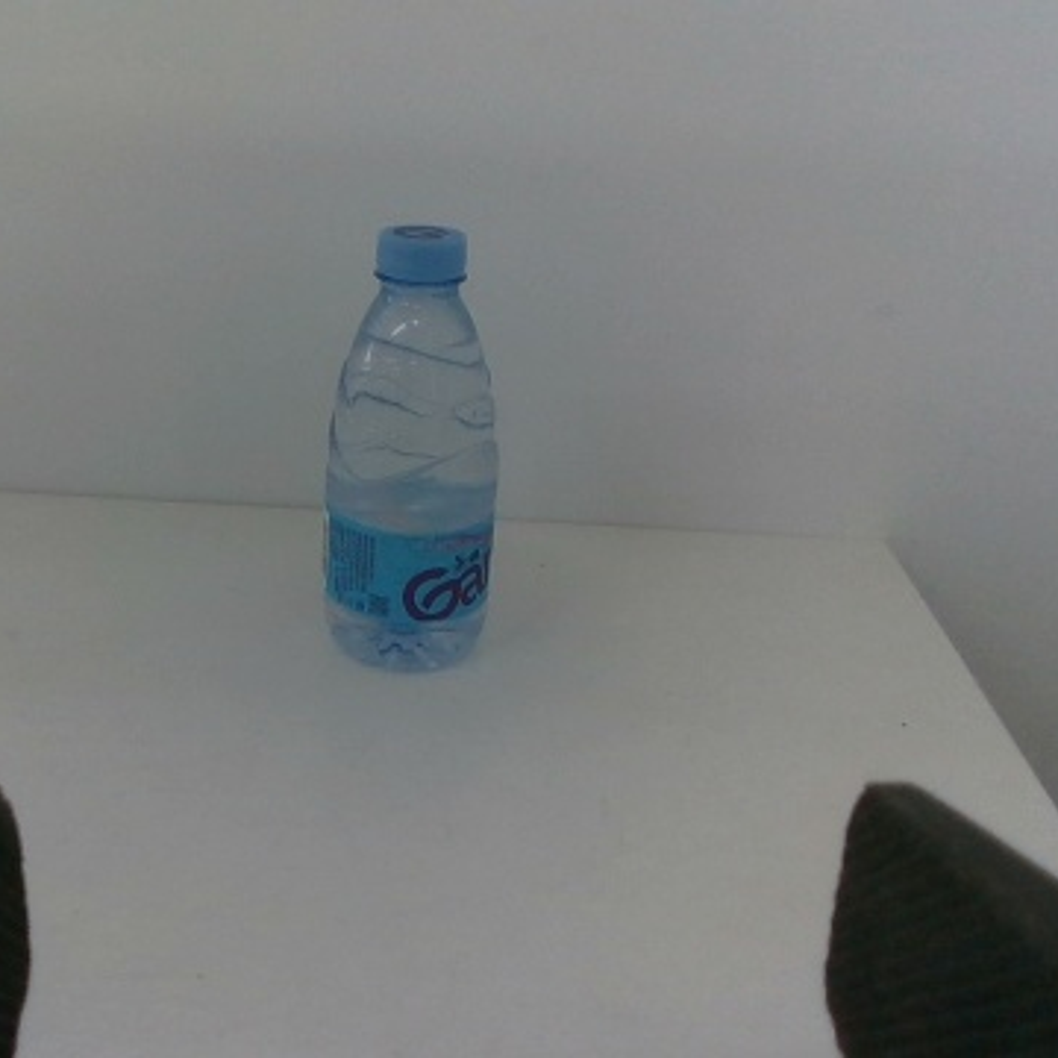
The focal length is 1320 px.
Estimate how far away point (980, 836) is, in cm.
10.4
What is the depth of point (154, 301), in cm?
61.4
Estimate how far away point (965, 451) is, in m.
0.624
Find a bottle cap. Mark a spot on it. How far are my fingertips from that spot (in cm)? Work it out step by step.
Where the fingertips would meet: at (423, 894), depth ≈ 11.9 cm
Bottle cap: at (415, 248), depth ≈ 46.7 cm
Forward = object depth - fingertip depth = 46.7 - 11.9 = 34.8 cm
Right of the fingertips ≈ 1.9 cm
Down from the fingertips ≈ -13.3 cm
Distance = sqrt(forward^2 + right^2 + down^2) = sqrt(34.8^2 + 1.9^2 + (-13.3)^2) = 37.3 cm
